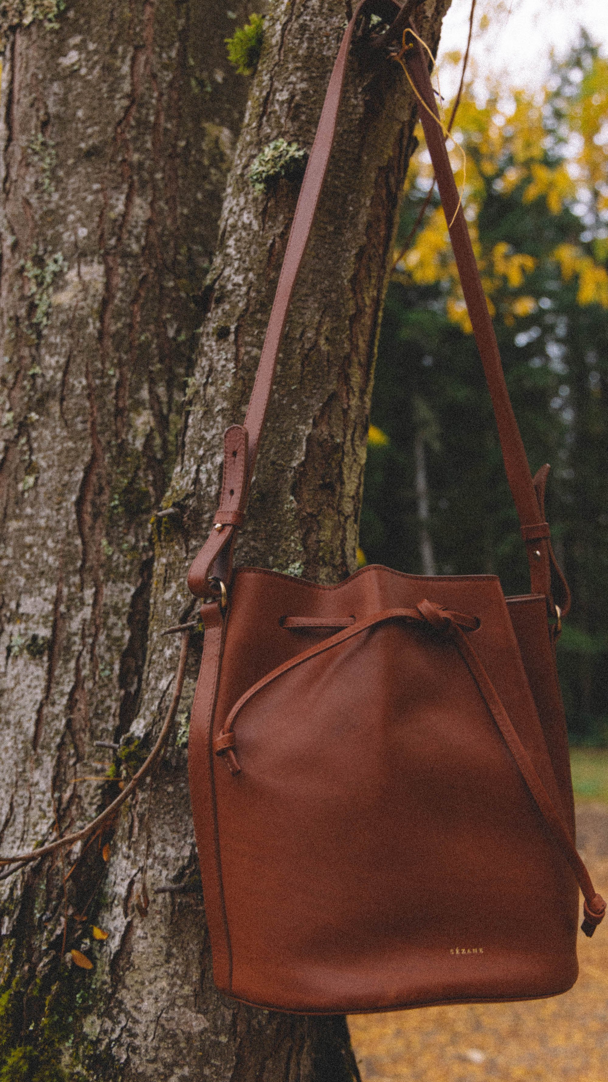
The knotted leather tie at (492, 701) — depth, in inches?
Roughly 23.3 inches.
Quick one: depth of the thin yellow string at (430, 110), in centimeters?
Roughly 64.4 centimeters.
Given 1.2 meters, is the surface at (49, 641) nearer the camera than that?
Yes.
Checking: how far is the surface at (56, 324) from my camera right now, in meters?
Roughly 0.719 meters.
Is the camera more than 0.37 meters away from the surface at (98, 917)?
Yes.
